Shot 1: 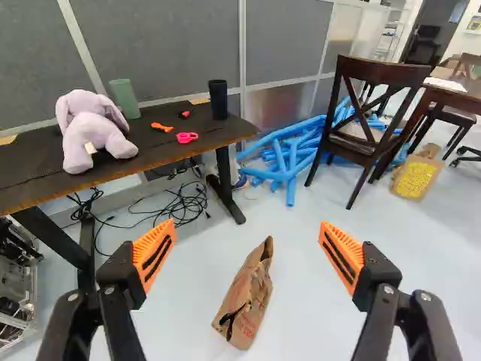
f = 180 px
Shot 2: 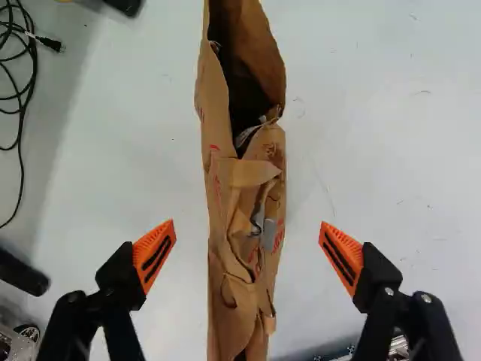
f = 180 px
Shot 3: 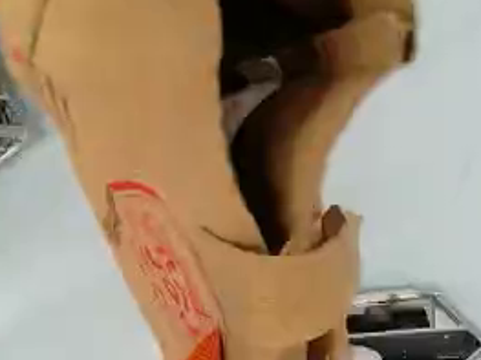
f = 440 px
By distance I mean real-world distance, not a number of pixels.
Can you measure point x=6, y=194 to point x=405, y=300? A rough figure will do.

111 cm

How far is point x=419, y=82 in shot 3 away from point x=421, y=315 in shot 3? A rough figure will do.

54 cm

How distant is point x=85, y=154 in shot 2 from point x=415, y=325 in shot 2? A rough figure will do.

67 cm

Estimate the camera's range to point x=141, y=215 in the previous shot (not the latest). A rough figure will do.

50 cm

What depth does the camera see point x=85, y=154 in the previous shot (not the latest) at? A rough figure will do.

48 cm

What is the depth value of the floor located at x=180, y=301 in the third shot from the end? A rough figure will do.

87 cm

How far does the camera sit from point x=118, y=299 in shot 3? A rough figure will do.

121 cm

